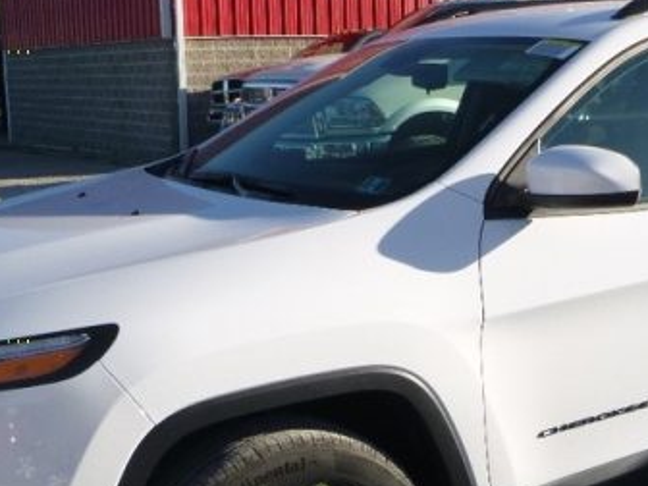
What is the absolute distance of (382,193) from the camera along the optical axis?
288 centimetres

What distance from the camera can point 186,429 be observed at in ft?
7.91

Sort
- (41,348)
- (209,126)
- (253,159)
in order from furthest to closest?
1. (209,126)
2. (253,159)
3. (41,348)

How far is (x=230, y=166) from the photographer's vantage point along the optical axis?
357 centimetres

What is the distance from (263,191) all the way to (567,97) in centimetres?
86

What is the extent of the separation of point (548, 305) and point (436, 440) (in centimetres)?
44

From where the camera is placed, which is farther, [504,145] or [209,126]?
[209,126]

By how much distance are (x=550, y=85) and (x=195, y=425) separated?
1.33m

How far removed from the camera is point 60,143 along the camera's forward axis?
69.0 feet

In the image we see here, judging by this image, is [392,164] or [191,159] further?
[191,159]

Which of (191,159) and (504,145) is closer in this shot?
(504,145)

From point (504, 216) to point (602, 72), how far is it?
0.59m

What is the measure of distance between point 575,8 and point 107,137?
1585cm

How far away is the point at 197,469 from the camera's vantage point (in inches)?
96.6

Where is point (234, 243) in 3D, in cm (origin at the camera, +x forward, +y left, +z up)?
(264, 20, 0)

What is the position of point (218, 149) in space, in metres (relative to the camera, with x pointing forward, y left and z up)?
(3.83, 0.34, 0.31)

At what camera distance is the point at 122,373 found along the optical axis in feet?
7.73

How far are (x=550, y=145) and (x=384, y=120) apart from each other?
546mm

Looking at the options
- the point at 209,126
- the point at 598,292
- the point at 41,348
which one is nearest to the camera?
the point at 41,348

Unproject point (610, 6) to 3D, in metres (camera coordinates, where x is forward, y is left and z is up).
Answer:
(3.55, -0.89, 0.74)

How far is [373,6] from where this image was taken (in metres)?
17.8

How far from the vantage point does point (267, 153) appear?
3566 millimetres

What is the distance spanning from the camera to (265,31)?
55.7 feet
